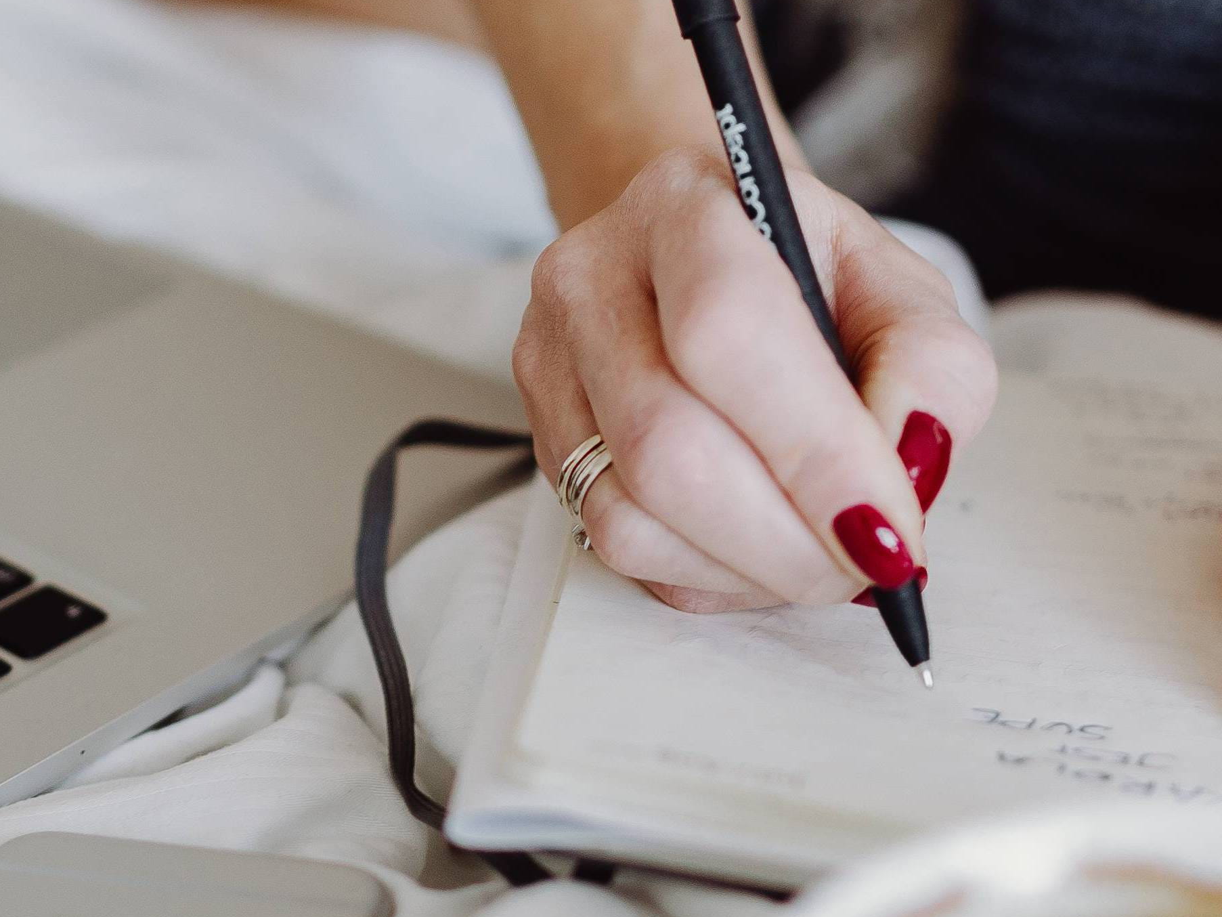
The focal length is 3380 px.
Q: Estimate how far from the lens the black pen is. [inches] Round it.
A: 17
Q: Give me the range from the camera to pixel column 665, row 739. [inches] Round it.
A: 17
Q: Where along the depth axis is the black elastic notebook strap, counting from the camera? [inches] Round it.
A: 19
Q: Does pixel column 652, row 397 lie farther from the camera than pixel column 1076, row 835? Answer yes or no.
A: Yes
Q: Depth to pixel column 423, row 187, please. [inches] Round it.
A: 28
